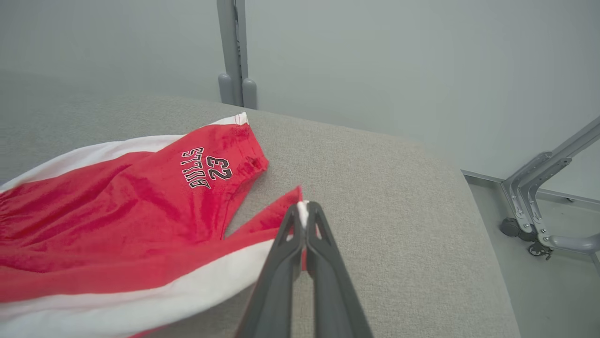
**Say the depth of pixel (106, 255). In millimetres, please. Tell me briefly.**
Measured from the camera, pixel (106, 255) is 208mm away.

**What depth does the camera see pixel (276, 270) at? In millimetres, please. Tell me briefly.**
From the viewpoint of this photo, pixel (276, 270) is 69mm away.

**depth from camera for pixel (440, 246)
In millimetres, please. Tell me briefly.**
The range from the camera to pixel (440, 246) is 294mm.

